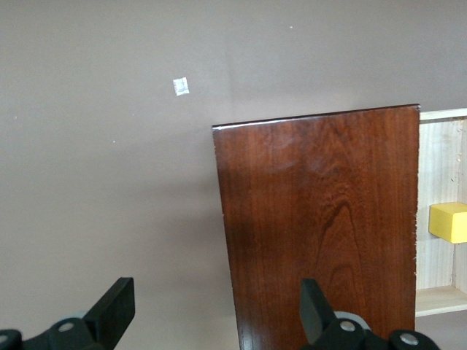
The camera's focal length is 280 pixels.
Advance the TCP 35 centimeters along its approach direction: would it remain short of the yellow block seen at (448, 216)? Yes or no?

No

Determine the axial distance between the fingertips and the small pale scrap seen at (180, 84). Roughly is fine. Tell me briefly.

That'd be 38 centimeters.

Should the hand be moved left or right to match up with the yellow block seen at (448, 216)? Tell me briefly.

For the yellow block seen at (448, 216), it's right.

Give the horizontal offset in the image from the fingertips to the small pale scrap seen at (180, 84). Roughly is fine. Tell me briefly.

Looks like 9 centimeters left.

